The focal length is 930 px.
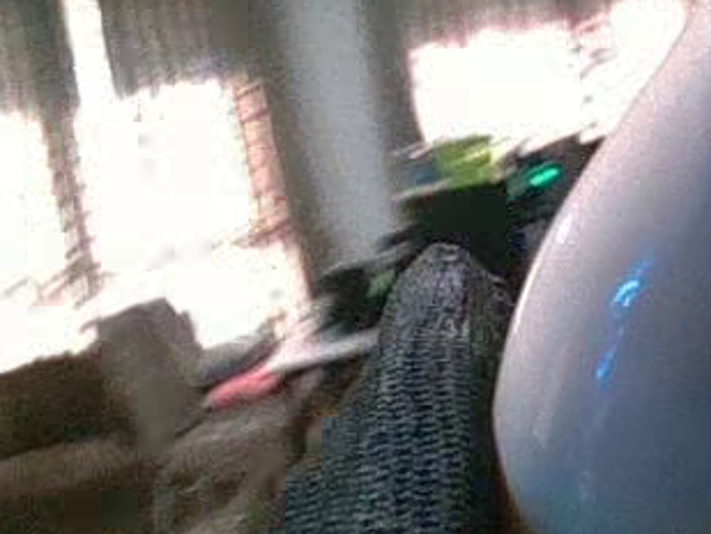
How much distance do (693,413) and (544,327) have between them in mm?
12

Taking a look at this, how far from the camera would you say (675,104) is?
62 mm

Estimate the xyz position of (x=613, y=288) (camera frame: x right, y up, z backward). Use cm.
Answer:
(1.7, -0.1, -6.0)

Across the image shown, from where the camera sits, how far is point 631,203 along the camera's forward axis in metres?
0.06

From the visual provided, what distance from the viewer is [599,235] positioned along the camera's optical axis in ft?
0.20

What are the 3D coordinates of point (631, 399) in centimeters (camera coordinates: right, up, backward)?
(1.8, -0.9, -5.8)

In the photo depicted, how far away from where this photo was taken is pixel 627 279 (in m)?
0.06

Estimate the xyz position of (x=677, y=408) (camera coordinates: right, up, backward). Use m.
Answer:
(0.020, -0.009, -0.057)

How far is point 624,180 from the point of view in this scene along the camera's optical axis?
6.2cm

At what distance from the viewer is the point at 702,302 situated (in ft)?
0.19

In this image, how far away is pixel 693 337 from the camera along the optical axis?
0.06 metres

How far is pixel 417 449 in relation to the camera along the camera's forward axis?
0.06 metres

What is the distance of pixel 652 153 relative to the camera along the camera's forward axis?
0.06 metres
